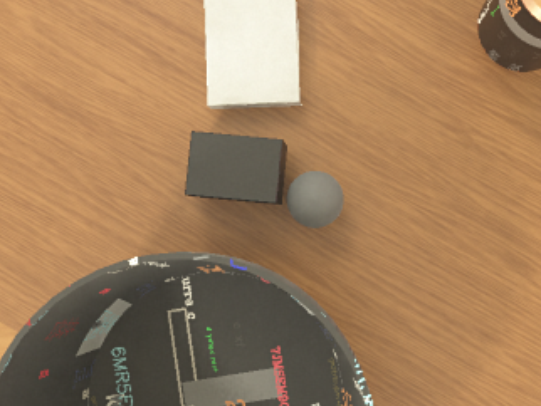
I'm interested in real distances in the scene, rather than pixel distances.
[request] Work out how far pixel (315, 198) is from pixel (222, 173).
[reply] 6.3 centimeters
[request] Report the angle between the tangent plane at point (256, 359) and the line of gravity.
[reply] 90 deg
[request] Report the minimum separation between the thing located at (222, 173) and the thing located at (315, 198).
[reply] 0.5 centimeters
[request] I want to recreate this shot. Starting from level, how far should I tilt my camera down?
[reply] 84 deg
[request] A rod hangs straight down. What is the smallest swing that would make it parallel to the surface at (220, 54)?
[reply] 90 deg
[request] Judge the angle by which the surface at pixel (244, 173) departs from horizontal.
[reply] 0 deg
